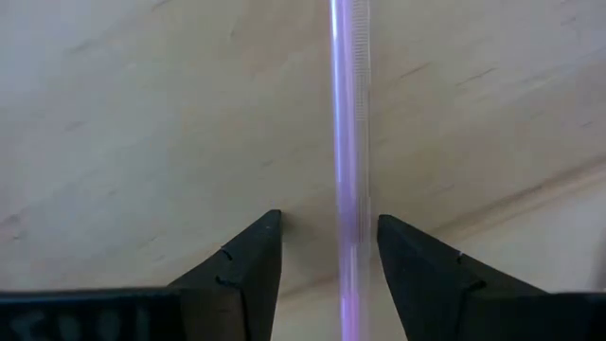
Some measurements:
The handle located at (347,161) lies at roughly 10 cm from the camera.
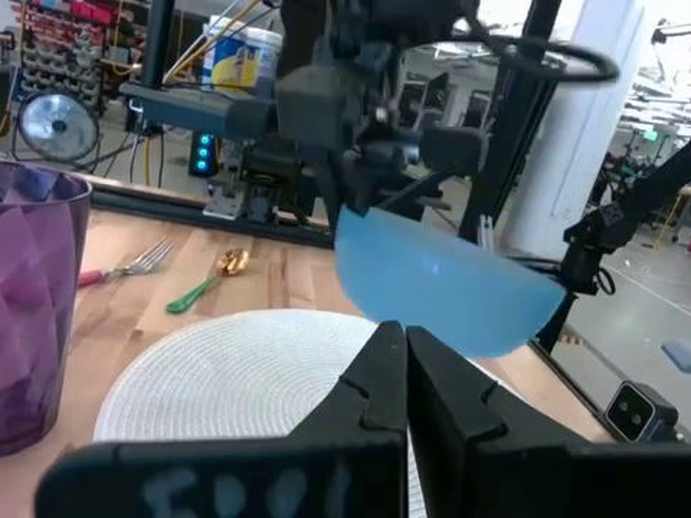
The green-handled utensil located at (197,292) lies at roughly 40 cm from the camera.
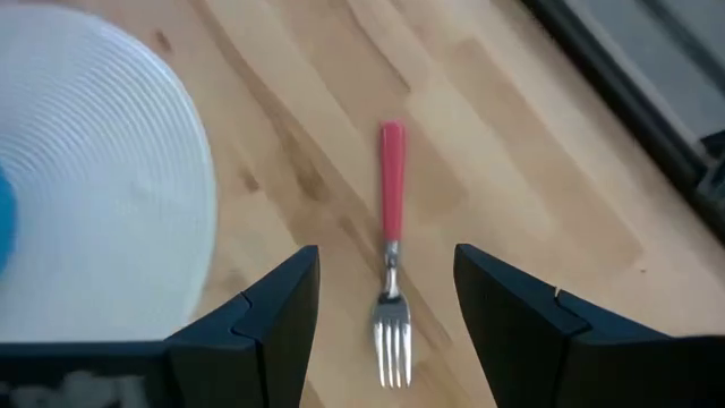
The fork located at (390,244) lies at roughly 28 cm from the camera.
